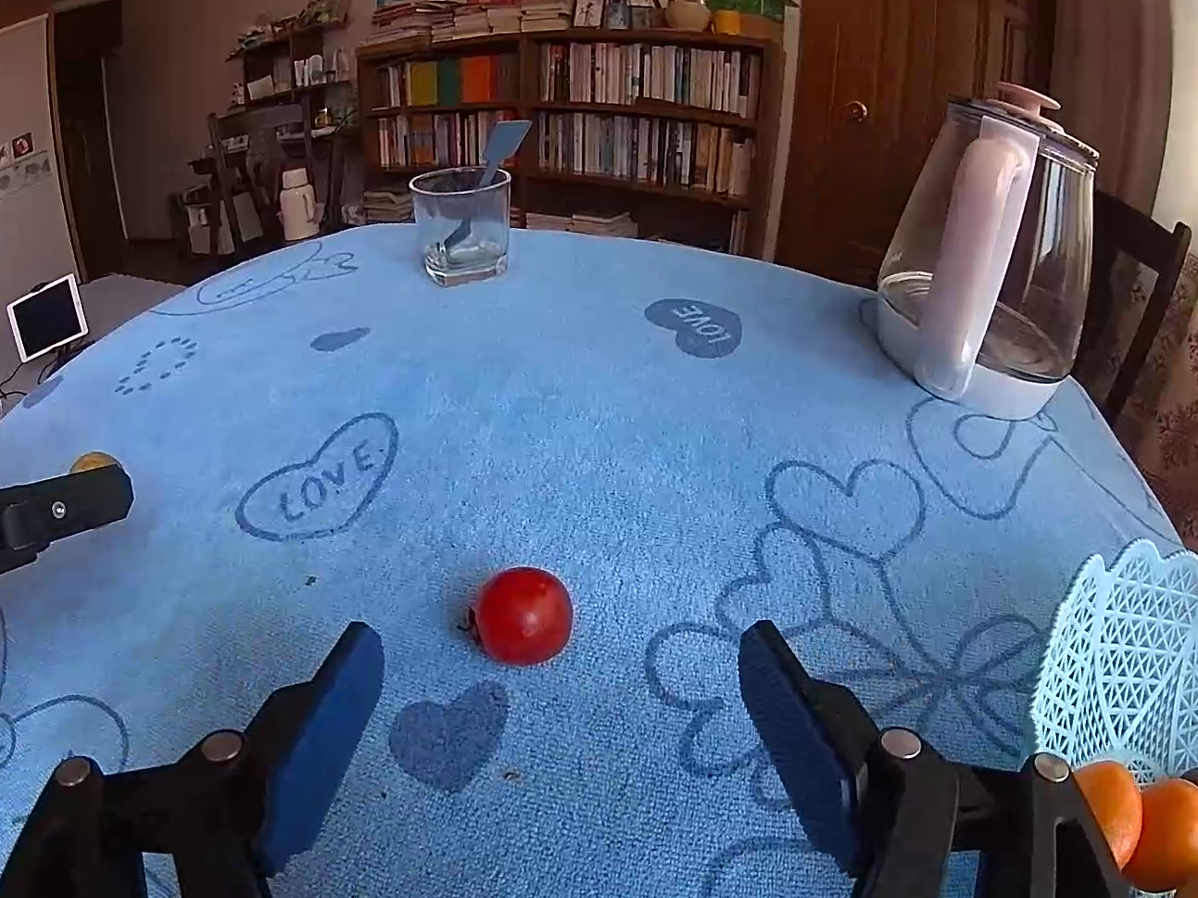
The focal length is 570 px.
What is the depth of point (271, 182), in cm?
176.8
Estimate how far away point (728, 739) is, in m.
0.145
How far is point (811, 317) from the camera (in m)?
0.360
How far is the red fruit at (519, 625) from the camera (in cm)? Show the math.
True size ≈ 2.9 cm
Opposite edges: (519, 567), (519, 666)
Size in the image = 666 − 567 = 99 px
Distance from the camera = focal length × true size / size in the image = 570 × 2.9 / 99 = 16.7 cm
